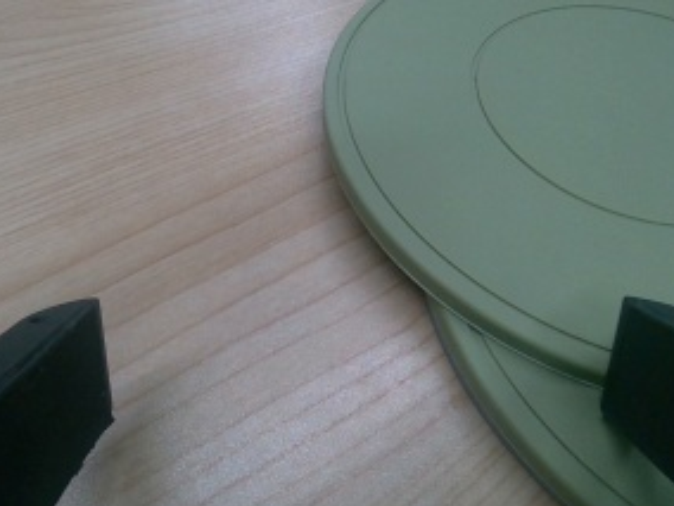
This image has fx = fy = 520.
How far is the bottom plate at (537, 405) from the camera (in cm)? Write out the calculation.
True size ≈ 1.5 cm
Opposite edges: (542, 480), (604, 424)
Size in the image = sqrt((604 - 542)^2 + (480 - 424)^2) = 84 px
Distance = focal length * true size / size in the image = 520 * 1.5 / 84 = 9.3 cm
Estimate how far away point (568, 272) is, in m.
0.108
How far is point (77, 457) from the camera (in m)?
0.080
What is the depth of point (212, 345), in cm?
11.6
